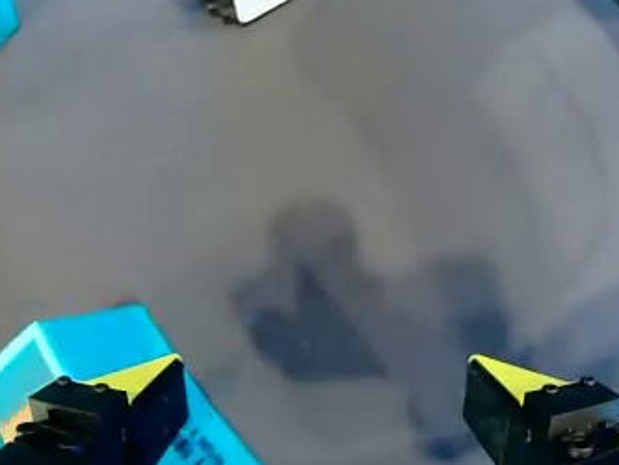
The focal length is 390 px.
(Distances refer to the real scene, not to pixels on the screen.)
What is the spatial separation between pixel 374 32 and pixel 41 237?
39.0 centimetres

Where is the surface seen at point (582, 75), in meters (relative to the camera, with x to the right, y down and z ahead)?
(0.290, -0.165, 0.320)

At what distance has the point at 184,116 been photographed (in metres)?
0.34

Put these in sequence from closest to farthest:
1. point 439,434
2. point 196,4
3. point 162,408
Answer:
point 162,408 < point 439,434 < point 196,4

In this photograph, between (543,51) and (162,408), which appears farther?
(543,51)

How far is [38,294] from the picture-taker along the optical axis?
333 mm

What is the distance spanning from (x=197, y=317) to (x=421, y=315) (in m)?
0.19

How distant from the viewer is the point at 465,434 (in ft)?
0.99

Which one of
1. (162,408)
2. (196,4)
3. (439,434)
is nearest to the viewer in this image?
(162,408)

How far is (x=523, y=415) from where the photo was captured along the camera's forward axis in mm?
74

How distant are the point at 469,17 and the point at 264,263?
0.31 metres

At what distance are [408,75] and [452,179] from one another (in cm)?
10.4

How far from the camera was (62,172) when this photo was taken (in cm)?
34.2

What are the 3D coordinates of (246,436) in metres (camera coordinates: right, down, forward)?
(-0.057, 0.180, 0.312)

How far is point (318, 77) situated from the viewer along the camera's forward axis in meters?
0.33

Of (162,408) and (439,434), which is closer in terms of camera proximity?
(162,408)

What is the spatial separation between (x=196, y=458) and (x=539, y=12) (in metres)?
0.53

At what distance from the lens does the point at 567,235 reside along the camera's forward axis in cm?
31.1

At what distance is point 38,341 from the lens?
7.28 inches

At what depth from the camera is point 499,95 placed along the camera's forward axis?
32.4 cm

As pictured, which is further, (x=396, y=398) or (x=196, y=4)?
(x=196, y=4)

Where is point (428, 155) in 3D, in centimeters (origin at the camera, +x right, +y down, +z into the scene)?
(10.2, -6.6, 32.3)

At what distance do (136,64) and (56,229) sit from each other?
0.18 m
